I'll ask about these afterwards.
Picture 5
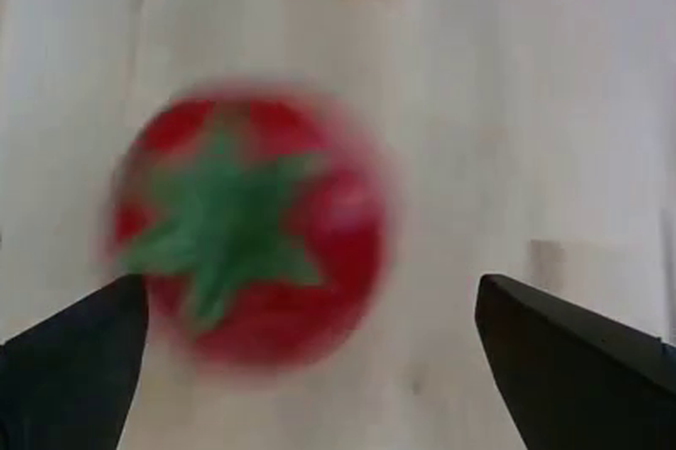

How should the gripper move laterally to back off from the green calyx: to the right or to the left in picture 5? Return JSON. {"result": "right"}
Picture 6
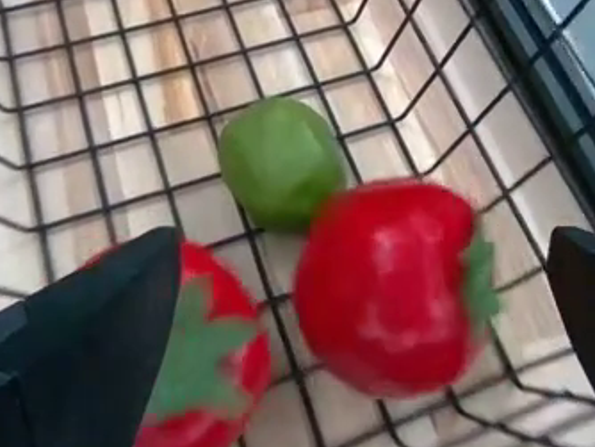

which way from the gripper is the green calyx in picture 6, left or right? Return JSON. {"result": "right"}
